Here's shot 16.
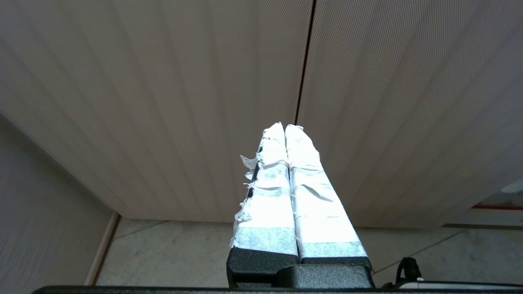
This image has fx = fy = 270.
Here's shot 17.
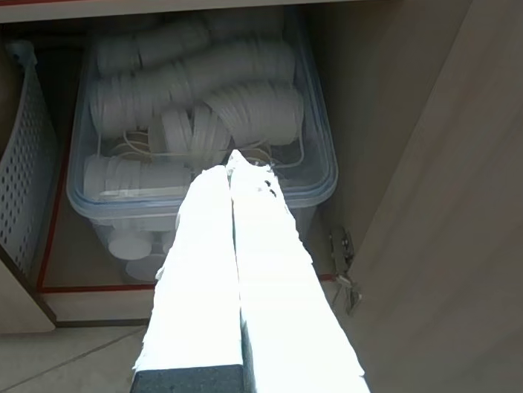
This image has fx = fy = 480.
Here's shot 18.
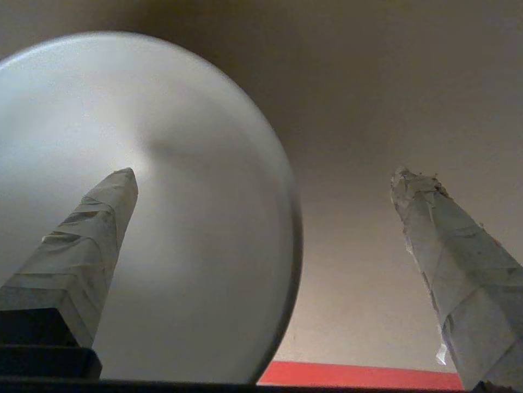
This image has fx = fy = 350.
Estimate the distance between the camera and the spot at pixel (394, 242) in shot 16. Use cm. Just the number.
73

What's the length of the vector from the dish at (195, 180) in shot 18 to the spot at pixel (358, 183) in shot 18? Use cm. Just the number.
7

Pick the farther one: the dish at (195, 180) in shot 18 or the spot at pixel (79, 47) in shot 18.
dish at (195, 180) in shot 18

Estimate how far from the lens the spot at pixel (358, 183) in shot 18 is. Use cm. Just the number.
16

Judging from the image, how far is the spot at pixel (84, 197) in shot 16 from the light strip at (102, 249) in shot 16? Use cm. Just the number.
16

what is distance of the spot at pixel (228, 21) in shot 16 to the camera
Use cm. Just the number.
26

